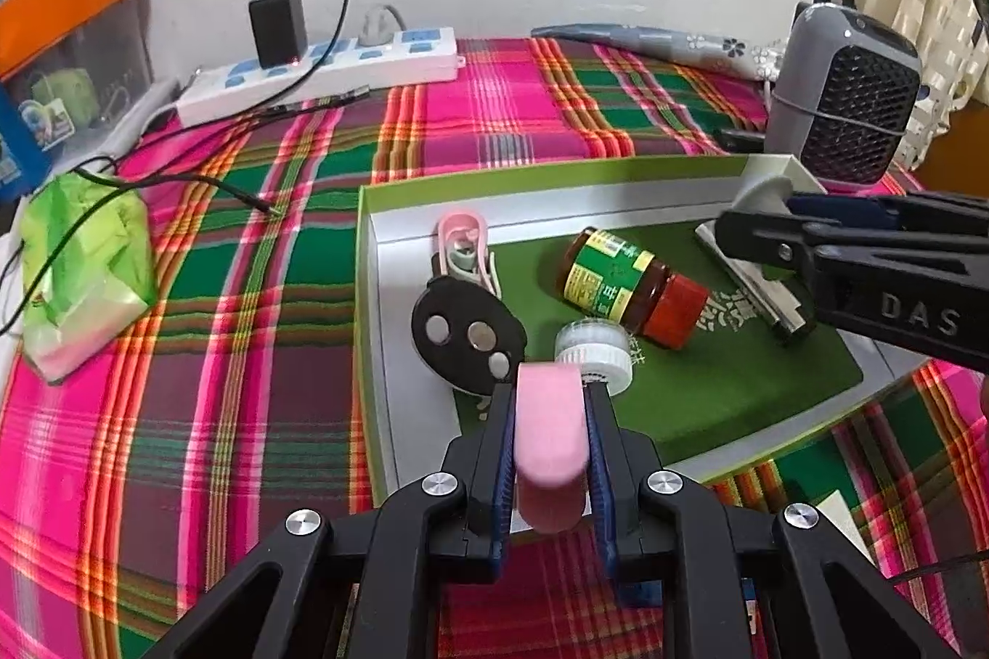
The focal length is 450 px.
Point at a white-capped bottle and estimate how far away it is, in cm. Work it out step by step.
Pixel: (595, 351)
Edges: (561, 328), (633, 371)
Size in pixels = √((633 − 561)² + (371 − 328)²) = 84 px
True size ≈ 2.9 cm
Depth = focal length × true size / size in pixels = 450 × 2.9 / 84 = 15.5 cm
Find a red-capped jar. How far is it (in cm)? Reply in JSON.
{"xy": [634, 286], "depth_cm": 16.2}
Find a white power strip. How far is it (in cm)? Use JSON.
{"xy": [322, 72], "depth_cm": 29.4}
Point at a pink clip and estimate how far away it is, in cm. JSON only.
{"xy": [463, 242], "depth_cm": 18.6}
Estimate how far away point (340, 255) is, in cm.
19.8
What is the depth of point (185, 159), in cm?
25.0
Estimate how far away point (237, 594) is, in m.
0.04
